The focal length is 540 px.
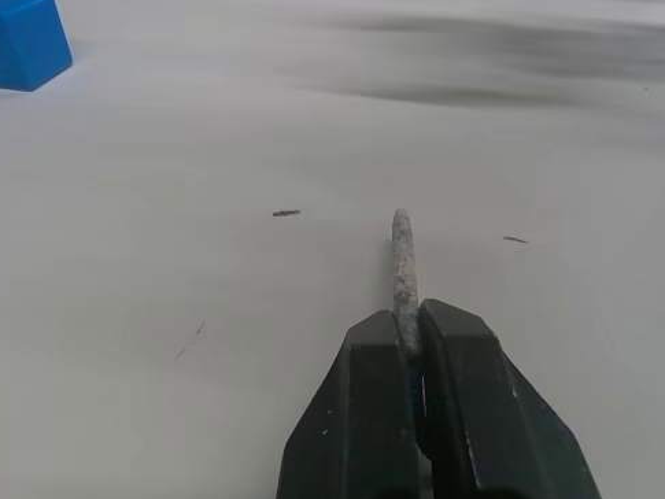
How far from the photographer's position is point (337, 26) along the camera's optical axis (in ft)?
0.898

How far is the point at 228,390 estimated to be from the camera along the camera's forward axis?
105mm

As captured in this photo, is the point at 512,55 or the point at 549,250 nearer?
the point at 549,250

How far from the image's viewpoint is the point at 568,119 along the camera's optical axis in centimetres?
19.6

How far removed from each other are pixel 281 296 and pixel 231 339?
16mm

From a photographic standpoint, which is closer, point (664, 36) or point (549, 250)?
point (549, 250)

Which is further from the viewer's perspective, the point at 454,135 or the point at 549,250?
the point at 454,135

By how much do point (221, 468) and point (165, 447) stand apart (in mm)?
11

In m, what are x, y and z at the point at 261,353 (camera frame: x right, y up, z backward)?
(-0.015, -0.021, -0.112)

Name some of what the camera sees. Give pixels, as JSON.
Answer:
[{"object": "lace", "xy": [401, 262]}]

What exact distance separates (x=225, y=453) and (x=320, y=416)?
0.111 feet

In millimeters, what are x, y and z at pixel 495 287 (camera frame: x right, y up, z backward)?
(38, -9, -125)

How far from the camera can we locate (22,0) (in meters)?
0.205

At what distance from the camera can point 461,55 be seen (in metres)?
0.244

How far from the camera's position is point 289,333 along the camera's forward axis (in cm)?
11.6

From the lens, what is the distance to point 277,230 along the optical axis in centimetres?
14.4

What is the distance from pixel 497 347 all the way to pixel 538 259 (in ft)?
0.217

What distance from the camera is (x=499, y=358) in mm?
73
